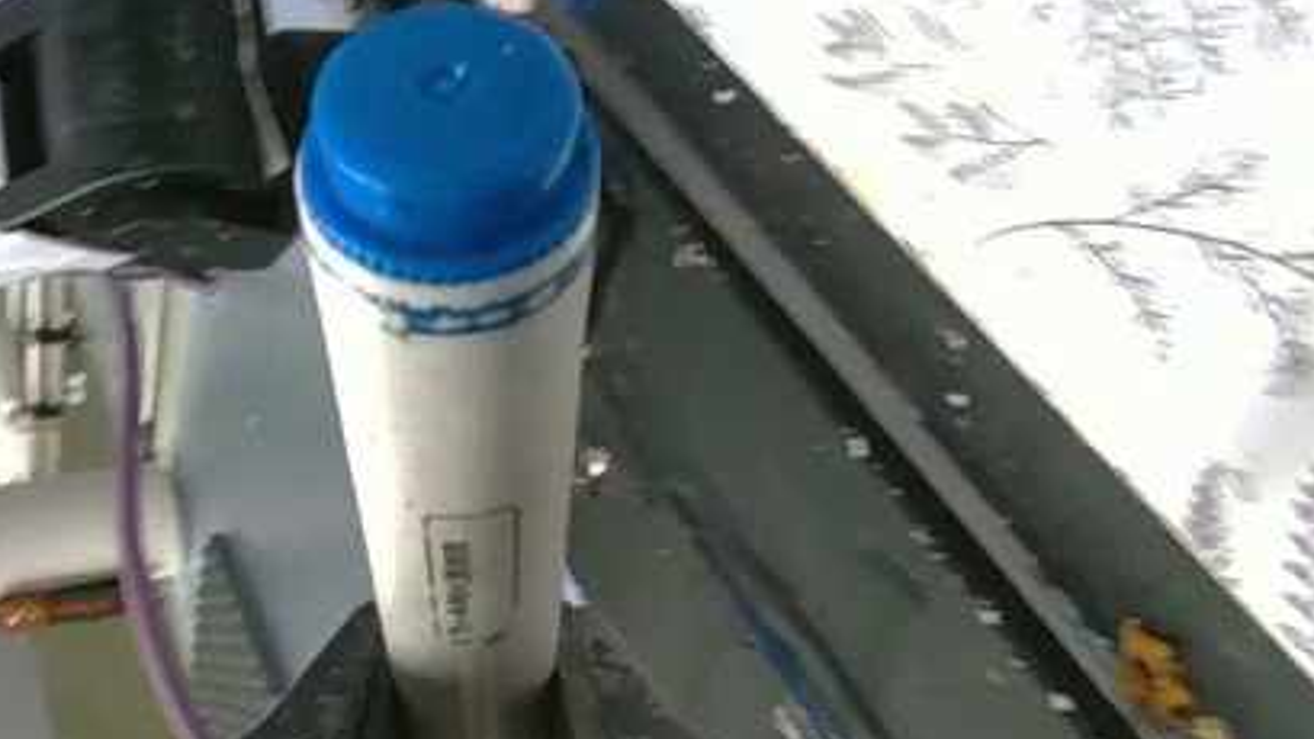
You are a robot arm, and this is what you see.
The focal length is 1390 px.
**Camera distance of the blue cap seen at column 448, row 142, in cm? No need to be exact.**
approximately 7 cm

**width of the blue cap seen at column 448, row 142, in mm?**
approximately 15 mm

